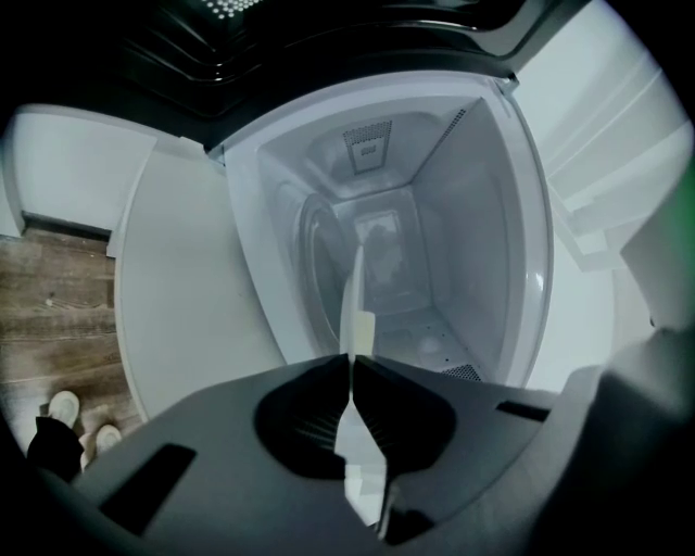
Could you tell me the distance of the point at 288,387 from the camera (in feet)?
0.19

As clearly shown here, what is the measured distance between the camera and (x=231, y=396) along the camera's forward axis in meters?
0.04

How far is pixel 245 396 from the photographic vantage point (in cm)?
4.5

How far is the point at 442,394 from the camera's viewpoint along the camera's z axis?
0.159ft

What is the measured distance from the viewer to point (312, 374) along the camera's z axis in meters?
0.07

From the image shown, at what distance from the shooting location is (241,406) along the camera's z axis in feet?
0.13

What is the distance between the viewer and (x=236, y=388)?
49 mm

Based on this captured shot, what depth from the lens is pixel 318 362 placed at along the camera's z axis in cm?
8.5
